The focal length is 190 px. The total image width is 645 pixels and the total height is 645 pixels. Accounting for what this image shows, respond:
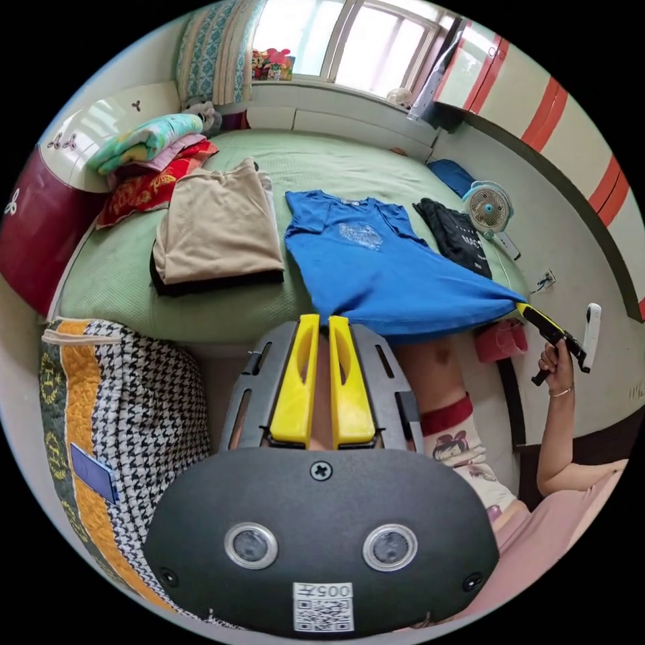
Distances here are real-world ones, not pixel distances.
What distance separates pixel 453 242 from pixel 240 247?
0.70 metres

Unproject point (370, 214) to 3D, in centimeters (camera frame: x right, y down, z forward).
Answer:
(17.1, -38.7, 60.3)

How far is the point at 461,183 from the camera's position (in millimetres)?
1039

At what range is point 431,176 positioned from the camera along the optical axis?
3.734 feet

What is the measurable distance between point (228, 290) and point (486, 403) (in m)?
1.63

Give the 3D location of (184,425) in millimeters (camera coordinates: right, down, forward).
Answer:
(-425, 311, 431)

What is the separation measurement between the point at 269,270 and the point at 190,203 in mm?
269

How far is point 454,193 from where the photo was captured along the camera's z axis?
1084mm

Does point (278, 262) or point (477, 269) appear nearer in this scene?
point (278, 262)

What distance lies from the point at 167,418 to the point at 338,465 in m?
0.61

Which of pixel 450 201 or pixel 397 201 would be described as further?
pixel 450 201

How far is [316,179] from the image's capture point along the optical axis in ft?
2.16

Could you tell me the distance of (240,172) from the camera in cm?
40.9

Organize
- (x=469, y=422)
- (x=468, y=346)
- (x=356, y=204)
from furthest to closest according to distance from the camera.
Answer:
(x=468, y=346)
(x=356, y=204)
(x=469, y=422)

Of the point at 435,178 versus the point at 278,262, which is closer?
the point at 278,262

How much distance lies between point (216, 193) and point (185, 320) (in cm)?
32.2

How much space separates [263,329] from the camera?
1.362 ft

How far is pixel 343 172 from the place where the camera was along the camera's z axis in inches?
29.33

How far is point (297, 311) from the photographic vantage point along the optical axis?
421mm

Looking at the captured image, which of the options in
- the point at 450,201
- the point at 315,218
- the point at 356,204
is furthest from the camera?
the point at 450,201

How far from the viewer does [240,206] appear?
1.291ft

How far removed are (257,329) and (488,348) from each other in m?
1.42

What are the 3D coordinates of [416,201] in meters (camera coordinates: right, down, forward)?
(0.465, -0.608, 0.763)
